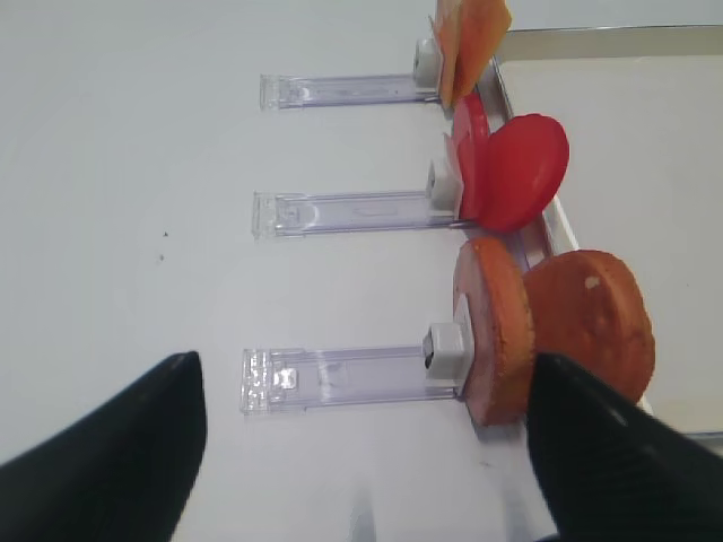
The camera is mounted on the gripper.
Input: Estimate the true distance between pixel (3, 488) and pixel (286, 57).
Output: ~495 millimetres.
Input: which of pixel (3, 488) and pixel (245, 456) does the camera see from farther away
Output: Pixel (245, 456).
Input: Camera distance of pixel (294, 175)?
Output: ~432 millimetres.
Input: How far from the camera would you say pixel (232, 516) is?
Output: ~293 millimetres.
